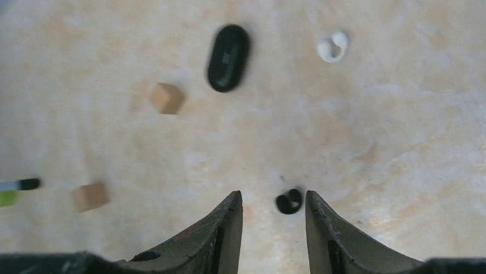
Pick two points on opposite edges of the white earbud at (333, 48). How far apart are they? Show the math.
Actual span ≈ 2.7 cm
Edges: (320, 57), (347, 39)
Span in pixels = √((347 - 320)² + (57 - 39)²) = 32 px
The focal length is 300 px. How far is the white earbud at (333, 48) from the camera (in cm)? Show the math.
Distance = focal length · actual span / span in pixels = 300 · 2.7 / 32 = 25.3 cm
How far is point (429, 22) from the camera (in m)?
0.23
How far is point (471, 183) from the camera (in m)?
0.23
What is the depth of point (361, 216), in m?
0.27
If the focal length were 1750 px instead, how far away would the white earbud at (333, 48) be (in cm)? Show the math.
Distance = focal length · actual span / span in pixels = 1750 · 2.7 / 32 = 147.7 cm
